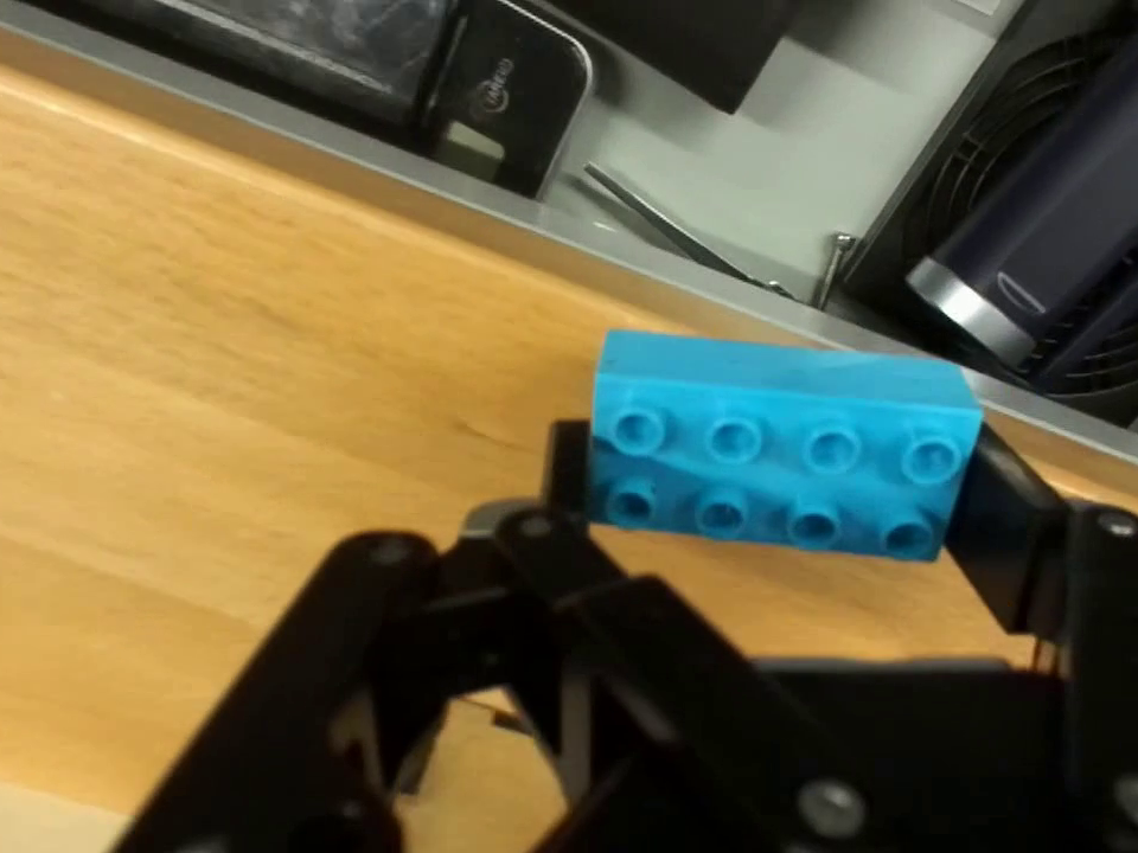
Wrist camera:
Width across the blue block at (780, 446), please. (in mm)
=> 36
